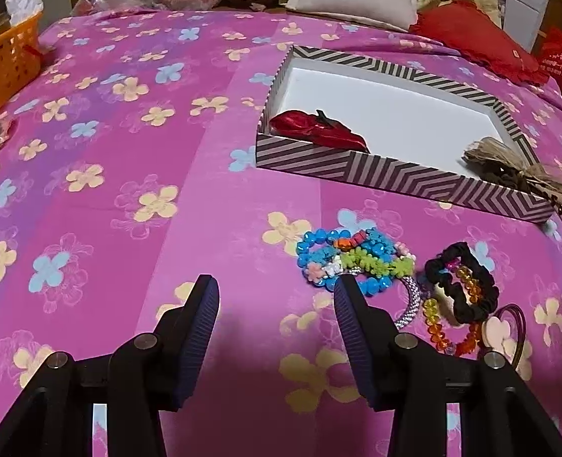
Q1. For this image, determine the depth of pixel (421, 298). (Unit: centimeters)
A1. 20 cm.

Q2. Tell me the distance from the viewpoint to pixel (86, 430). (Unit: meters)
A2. 0.06 m.

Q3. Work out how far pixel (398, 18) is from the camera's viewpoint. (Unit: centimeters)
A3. 71 cm.

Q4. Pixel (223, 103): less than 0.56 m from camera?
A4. Yes.

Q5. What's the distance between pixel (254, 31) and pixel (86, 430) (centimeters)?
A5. 62 cm.

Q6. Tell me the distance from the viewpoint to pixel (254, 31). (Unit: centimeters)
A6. 50 cm.

